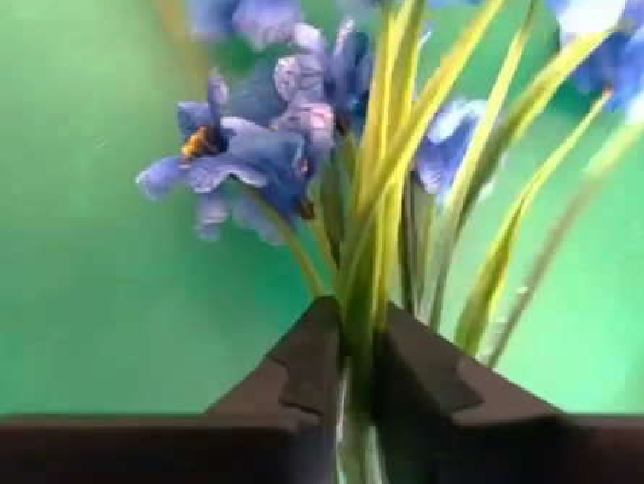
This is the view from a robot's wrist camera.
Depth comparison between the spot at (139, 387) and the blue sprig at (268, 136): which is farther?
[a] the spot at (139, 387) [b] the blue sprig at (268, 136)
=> a
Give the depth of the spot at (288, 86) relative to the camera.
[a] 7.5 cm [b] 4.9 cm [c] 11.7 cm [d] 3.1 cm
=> c
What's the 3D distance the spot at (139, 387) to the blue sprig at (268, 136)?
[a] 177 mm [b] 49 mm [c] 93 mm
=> c
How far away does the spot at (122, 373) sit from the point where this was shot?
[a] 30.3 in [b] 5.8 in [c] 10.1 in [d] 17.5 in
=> b
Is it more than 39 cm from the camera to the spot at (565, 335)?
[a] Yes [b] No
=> b
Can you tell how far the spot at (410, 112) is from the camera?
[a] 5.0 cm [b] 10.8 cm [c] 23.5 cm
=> b
